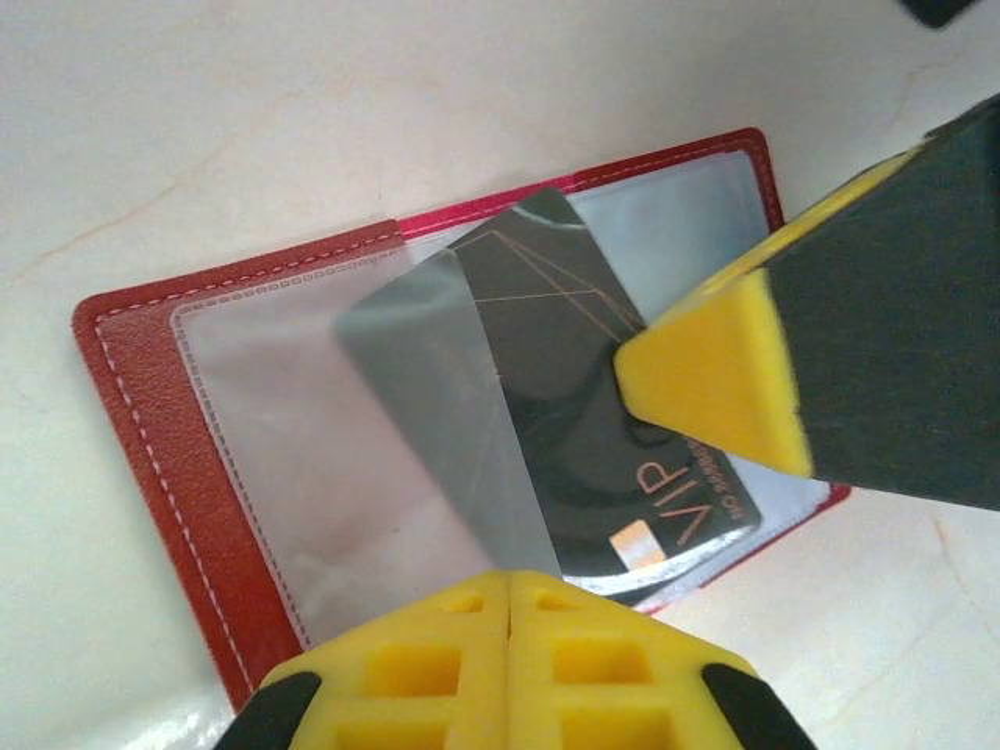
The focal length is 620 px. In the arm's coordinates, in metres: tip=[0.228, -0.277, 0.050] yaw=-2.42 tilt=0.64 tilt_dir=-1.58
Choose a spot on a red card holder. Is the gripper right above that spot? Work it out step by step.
Red card holder: at (122, 328)
Going straight down, the gripper lands at: (434, 549)
Offset right in the picture ≈ -0.055 m
Offset up in the picture ≈ 0.044 m
Picture right, in the arm's axes = (cos(yaw), sin(yaw)) = (cos(-2.42), sin(-2.42)) = (-0.751, -0.661)
Picture up, in the arm's axes = (-sin(yaw), cos(yaw)) = (0.661, -0.751)
Move = offset right · picture right + offset up · picture up = -0.055 · (-0.751, -0.661) + 0.044 · (0.661, -0.751) = (0.070, 0.003) m
Goal = tip + move = (0.228, -0.277) + (0.070, 0.003) = (0.298, -0.274) m
Distance to move = √(0.070² + 0.003²) = 0.070 m
Lined up (within 0.02 m)? 0.070 ≥ 0.02, so no
